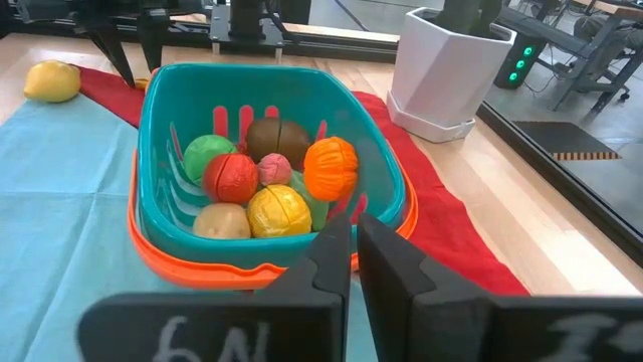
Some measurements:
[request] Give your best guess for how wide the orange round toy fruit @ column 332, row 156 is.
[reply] 4.2 centimetres
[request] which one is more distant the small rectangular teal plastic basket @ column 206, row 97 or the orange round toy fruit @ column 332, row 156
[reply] the small rectangular teal plastic basket
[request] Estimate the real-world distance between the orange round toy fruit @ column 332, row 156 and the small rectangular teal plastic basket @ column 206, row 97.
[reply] 15.1 centimetres
